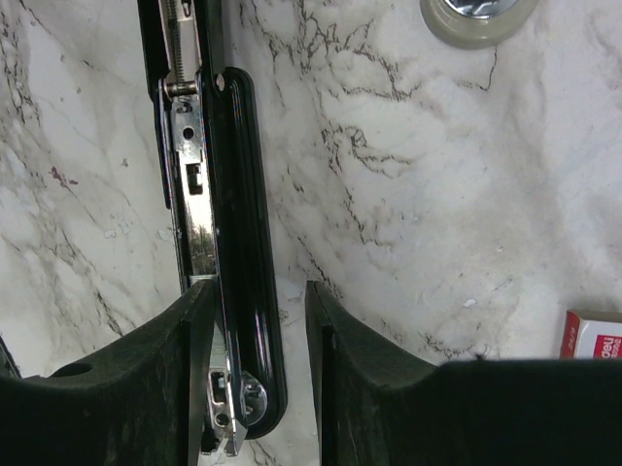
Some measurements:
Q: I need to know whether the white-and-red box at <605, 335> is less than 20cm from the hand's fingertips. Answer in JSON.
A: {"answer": true}
